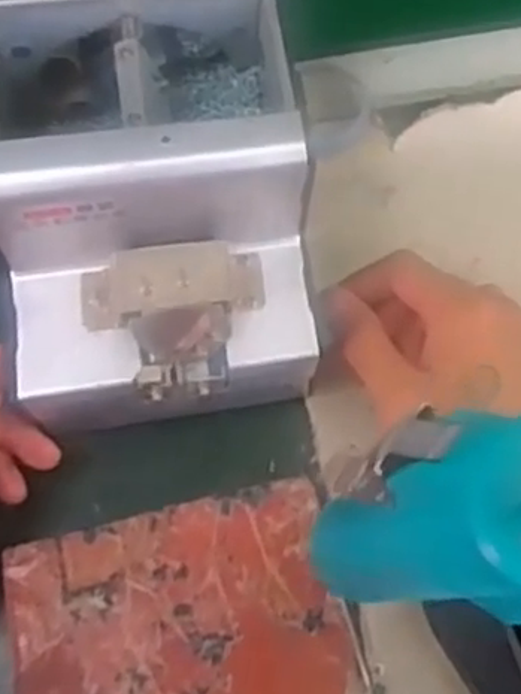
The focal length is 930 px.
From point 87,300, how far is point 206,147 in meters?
0.089

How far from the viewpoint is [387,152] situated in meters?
0.487

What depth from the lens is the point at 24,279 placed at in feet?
1.276

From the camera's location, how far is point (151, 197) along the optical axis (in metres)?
0.350

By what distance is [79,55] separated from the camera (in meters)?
0.410

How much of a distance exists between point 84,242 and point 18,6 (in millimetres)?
99

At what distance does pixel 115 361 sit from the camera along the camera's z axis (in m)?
0.383

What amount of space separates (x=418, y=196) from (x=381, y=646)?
0.220 metres

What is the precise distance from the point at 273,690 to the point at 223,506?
2.87 inches

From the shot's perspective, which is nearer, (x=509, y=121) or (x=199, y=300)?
(x=199, y=300)

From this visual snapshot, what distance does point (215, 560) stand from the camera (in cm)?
40.1

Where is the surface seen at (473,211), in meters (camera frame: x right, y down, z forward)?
(0.115, -0.074, 0.488)

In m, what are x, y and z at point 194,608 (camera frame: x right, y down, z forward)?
(-0.025, 0.102, 0.395)

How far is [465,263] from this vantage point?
47.7 cm

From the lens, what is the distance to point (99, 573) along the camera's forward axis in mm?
399

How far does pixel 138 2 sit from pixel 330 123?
14.2 cm

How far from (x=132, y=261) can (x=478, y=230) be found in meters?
0.207

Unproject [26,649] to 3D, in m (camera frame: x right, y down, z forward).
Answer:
(-0.090, 0.115, 0.390)

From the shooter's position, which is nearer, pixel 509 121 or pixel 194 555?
pixel 194 555

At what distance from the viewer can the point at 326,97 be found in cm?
48.5
